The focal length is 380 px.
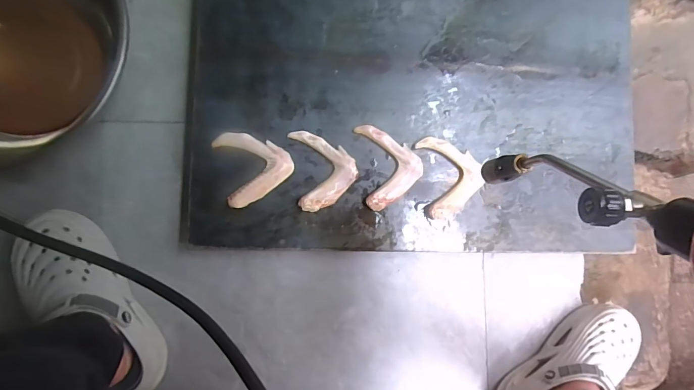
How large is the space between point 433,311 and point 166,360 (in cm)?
41.4

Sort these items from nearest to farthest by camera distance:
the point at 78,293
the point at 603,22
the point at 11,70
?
1. the point at 78,293
2. the point at 11,70
3. the point at 603,22

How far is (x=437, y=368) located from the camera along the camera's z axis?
0.625m

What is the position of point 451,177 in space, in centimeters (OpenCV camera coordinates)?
(15.8, -2.7, 57.1)

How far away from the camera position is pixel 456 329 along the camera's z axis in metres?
0.629

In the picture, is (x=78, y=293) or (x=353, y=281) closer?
(x=78, y=293)

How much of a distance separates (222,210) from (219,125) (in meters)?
0.119

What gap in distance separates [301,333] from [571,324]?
451 millimetres

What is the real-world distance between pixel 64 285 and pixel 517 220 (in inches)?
25.12

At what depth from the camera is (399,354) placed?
2.024 feet

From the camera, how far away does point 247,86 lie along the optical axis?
53.0cm

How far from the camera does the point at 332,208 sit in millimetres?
537

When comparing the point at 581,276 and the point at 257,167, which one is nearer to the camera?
the point at 257,167

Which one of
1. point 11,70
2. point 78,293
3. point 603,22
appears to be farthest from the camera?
point 603,22

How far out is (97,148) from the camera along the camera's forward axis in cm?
55.3

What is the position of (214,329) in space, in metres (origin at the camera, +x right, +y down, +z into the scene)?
(-0.122, 0.123, 0.346)

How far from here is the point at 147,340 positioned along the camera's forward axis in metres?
0.515

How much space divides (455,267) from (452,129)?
229mm

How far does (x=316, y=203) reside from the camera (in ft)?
1.725

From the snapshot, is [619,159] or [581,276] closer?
[619,159]

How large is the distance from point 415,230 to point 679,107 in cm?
69.0

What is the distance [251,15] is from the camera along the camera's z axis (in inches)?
21.11

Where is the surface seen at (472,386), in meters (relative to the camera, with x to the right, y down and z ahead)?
(0.210, 0.320, 0.630)
